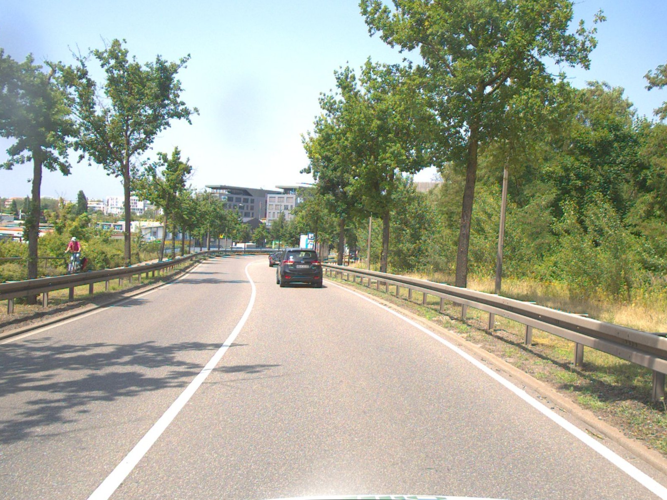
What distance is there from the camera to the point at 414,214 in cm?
4596

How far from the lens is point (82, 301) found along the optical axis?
17565 millimetres

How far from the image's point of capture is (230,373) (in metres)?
8.33

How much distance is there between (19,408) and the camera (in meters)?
6.63

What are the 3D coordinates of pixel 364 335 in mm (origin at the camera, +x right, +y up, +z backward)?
(560, -1471, -12135)

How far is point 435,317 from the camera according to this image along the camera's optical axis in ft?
47.6

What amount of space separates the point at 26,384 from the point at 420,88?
1173cm

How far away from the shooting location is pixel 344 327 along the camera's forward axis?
13.5 m

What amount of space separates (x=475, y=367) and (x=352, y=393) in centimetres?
234

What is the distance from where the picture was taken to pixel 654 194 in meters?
31.8

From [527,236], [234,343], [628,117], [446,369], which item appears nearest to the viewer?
[446,369]

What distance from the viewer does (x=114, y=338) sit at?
11.7m

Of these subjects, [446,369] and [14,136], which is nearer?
[446,369]

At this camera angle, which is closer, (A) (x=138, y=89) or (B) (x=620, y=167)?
(A) (x=138, y=89)

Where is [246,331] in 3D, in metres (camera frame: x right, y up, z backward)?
(-1.64, -1.46, -12.79)

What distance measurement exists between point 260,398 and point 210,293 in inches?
666

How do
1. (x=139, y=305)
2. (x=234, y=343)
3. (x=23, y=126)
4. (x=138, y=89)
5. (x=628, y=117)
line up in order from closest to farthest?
(x=234, y=343) → (x=23, y=126) → (x=139, y=305) → (x=138, y=89) → (x=628, y=117)

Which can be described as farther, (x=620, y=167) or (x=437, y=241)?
(x=437, y=241)

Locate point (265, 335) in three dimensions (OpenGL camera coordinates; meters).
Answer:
(-1.22, -1.46, -12.14)

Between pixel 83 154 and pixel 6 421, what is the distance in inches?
930

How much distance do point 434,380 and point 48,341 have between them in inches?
266

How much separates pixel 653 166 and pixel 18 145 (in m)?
23.3

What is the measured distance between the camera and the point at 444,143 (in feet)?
57.2
